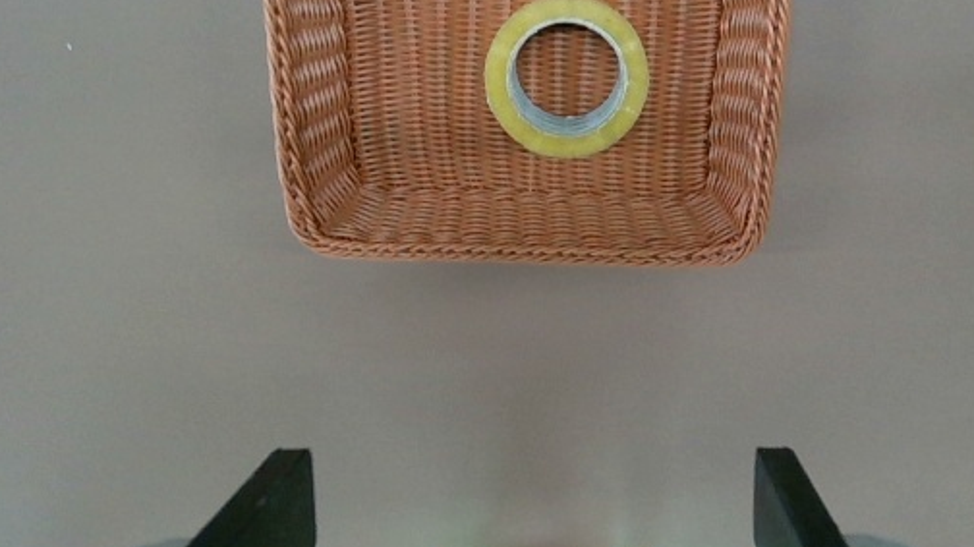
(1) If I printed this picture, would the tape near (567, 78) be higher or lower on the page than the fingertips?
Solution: higher
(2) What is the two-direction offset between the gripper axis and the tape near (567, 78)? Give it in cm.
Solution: 0.3 centimeters left and 10.5 centimeters up
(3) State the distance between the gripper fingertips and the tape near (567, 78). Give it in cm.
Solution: 42.3 centimeters
